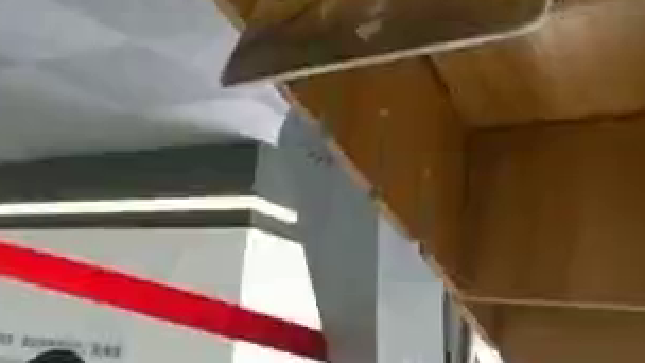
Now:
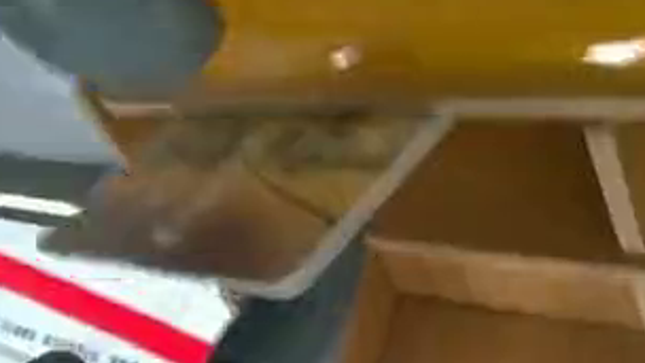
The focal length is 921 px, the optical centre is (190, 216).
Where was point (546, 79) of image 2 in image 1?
out of view
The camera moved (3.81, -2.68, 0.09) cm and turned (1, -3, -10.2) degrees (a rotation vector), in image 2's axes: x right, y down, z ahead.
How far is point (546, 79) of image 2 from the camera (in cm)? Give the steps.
In image 1: out of view, so can't triangulate
Estimated depth ≈ 11.9 cm
